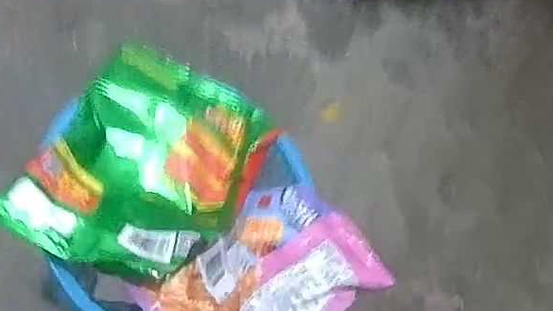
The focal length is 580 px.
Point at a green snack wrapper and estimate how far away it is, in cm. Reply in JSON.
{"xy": [160, 153], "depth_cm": 47.0}
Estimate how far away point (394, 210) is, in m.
0.88
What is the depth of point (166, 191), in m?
0.46
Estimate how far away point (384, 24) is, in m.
1.04
